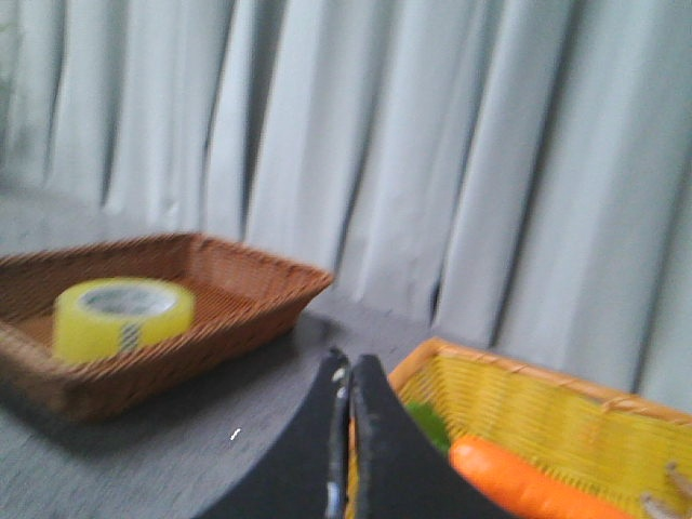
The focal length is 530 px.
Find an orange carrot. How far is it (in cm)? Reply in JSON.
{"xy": [527, 492], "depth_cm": 34.6}
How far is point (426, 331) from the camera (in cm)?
67.9
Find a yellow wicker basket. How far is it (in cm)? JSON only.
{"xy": [603, 440], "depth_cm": 41.6}
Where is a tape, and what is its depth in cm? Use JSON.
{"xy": [100, 327], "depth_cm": 41.6}
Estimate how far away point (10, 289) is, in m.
0.507
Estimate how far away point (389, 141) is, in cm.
68.7
